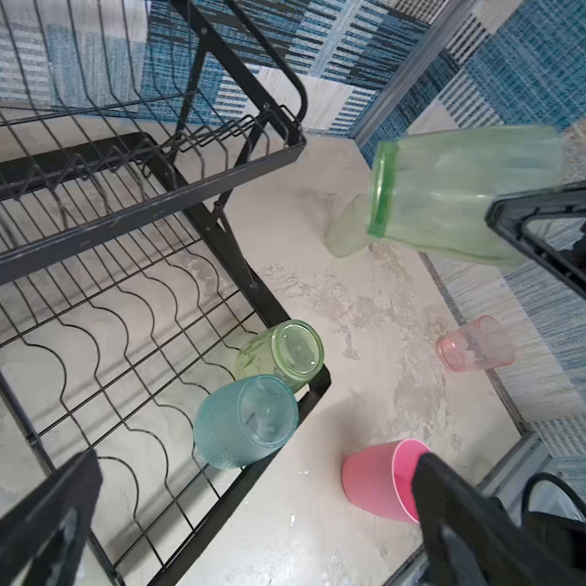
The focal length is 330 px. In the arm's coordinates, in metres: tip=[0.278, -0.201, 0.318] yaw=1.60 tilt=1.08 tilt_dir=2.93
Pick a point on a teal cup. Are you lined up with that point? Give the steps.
Teal cup: at (249, 416)
Spot straight below the gripper: (131, 495)
Offset right in the picture ≈ 0.073 m
Offset up in the picture ≈ 0.052 m
Picture right, in the arm's axes = (cos(yaw), sin(yaw)) = (cos(1.60), sin(1.60)) = (-0.029, 1.000)
Picture up, in the arm's axes = (-sin(yaw), cos(yaw)) = (-1.000, -0.029)
Move = offset right × picture right + offset up × picture up = 0.073 × (-0.029, 1.000) + 0.052 × (-1.000, -0.029) = (-0.054, 0.071) m
Goal = tip + move = (0.278, -0.201) + (-0.054, 0.071) = (0.224, -0.130) m
Length of the move = √((-0.054)² + 0.071²) = 0.089 m
Lined up (within 0.02 m)? 0.089 ≥ 0.02, so no
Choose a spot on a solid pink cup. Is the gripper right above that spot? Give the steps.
Solid pink cup: at (379, 469)
Spot straight below the gripper: (131, 495)
Offset right in the picture ≈ 0.257 m
Offset up in the picture ≈ 0.022 m
Picture right, in the arm's axes = (cos(yaw), sin(yaw)) = (cos(1.60), sin(1.60)) = (-0.029, 1.000)
Picture up, in the arm's axes = (-sin(yaw), cos(yaw)) = (-1.000, -0.029)
Move = offset right × picture right + offset up × picture up = 0.257 × (-0.029, 1.000) + 0.022 × (-1.000, -0.029) = (-0.029, 0.256) m
Goal = tip + move = (0.278, -0.201) + (-0.029, 0.256) = (0.249, 0.055) m
Length of the move = √((-0.029)² + 0.256²) = 0.258 m
Lined up (within 0.02 m)? 0.258 ≥ 0.02, so no
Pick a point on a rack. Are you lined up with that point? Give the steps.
Rack: at (70, 310)
Spot straight below the gripper: (131, 495)
Offset right in the picture ≈ -0.095 m
Offset up in the picture ≈ 0.164 m
Picture right, in the arm's axes = (cos(yaw), sin(yaw)) = (cos(1.60), sin(1.60)) = (-0.029, 1.000)
Picture up, in the arm's axes = (-sin(yaw), cos(yaw)) = (-1.000, -0.029)
Move = offset right × picture right + offset up × picture up = -0.095 × (-0.029, 1.000) + 0.164 × (-1.000, -0.029) = (-0.161, -0.100) m
Goal = tip + move = (0.278, -0.201) + (-0.161, -0.100) = (0.117, -0.301) m
Length of the move = √((-0.161)² + (-0.100)²) = 0.190 m
Lined up (within 0.02 m)? 0.190 ≥ 0.02, so no
